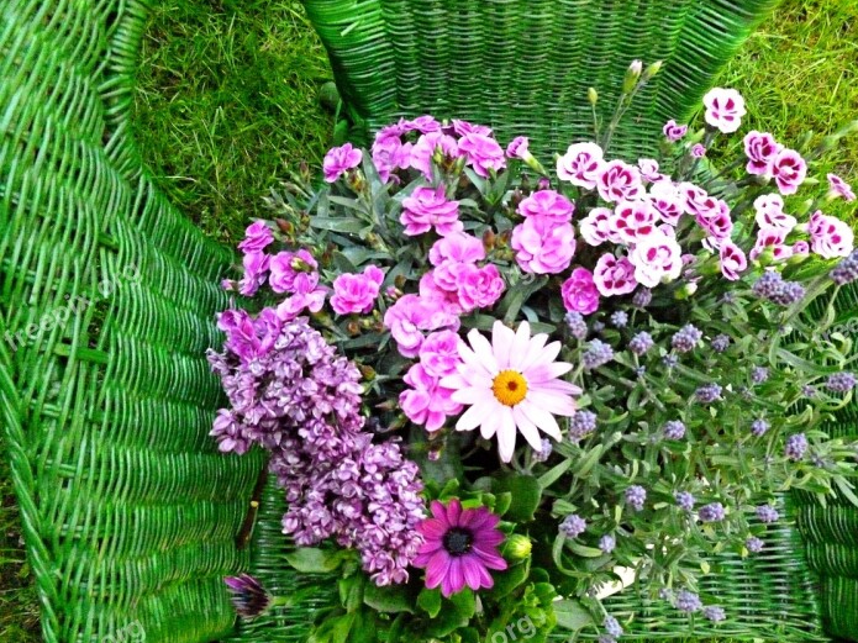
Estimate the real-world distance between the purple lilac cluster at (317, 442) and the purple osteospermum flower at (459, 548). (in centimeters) Around 9.7 cm
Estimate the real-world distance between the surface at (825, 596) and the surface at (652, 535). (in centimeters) Around 17.2 cm
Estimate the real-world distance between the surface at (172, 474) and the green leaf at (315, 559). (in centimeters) Around 10.5 cm
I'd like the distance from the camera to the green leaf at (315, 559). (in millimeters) Around 585 mm
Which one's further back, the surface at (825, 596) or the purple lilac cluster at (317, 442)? The surface at (825, 596)
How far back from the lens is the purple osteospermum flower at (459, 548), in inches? Around 22.7 in
